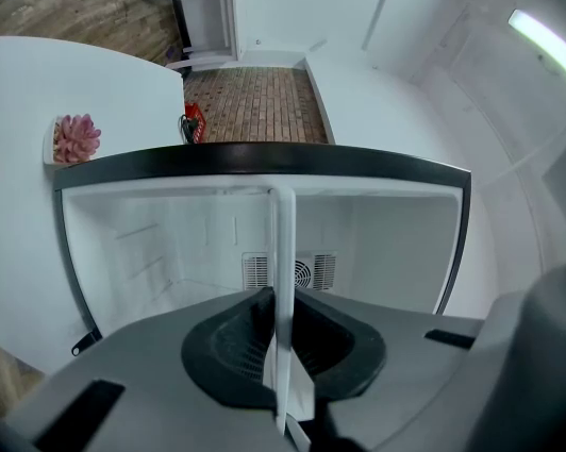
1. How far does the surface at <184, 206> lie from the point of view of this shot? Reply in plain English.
The surface at <184, 206> is at a depth of 265 millimetres.
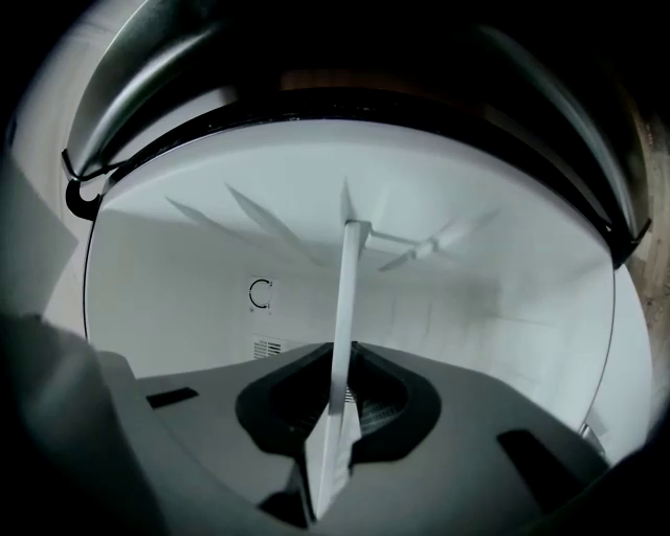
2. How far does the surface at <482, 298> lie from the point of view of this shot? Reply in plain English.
The surface at <482, 298> is at a depth of 184 millimetres.
